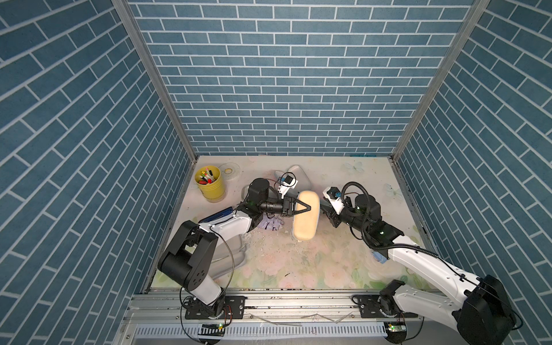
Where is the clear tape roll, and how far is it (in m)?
(228, 171), 1.168 m
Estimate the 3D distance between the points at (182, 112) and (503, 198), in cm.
130.5
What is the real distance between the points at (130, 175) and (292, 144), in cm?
76.4
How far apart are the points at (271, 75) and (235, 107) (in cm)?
23.6
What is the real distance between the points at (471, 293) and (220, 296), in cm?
63.5
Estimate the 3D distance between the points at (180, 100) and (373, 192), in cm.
104.7
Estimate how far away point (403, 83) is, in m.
0.939
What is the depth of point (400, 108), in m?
1.037
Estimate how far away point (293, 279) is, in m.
0.819
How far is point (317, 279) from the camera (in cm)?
82.0
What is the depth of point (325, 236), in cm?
93.1
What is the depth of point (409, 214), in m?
1.010
